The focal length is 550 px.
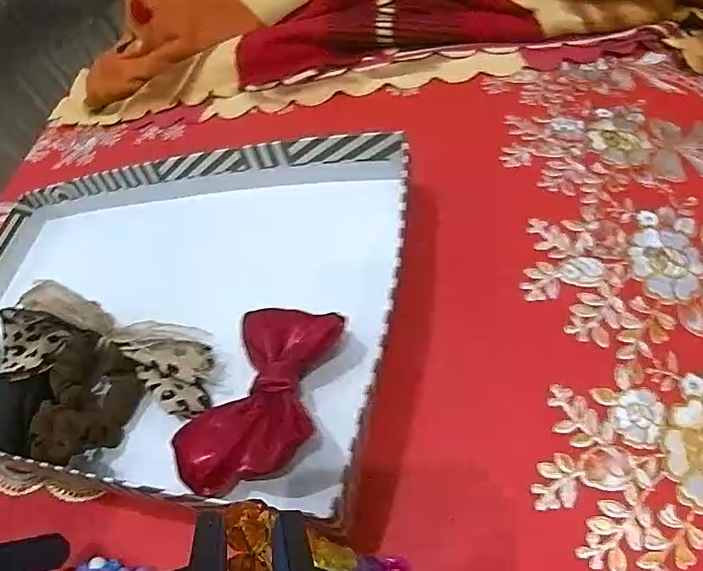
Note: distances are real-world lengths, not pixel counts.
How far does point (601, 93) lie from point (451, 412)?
28.9 centimetres

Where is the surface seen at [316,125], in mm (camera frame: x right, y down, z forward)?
(-23, -126, 424)

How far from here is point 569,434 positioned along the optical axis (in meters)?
0.229

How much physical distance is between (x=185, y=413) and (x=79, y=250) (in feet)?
0.662

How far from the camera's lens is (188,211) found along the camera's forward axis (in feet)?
1.260

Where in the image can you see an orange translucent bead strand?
(250, 567)

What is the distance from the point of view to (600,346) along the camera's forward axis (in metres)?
0.253

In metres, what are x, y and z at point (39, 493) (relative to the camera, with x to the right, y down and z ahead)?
(-0.176, 0.116, 0.264)

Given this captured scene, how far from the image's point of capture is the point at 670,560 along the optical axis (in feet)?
0.597

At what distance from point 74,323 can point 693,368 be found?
323 mm

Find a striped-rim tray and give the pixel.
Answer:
(375, 325)

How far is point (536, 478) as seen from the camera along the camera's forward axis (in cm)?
22.0

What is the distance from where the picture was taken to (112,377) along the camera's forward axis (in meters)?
0.278

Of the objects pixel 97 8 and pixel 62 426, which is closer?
pixel 62 426

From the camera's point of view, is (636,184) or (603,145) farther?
(603,145)

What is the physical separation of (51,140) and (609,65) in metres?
0.563

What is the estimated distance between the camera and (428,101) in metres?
0.414

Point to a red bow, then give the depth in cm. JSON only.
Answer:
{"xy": [259, 401], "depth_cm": 24.7}

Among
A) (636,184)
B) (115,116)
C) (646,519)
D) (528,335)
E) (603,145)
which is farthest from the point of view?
(115,116)

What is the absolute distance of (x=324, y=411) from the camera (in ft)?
0.846
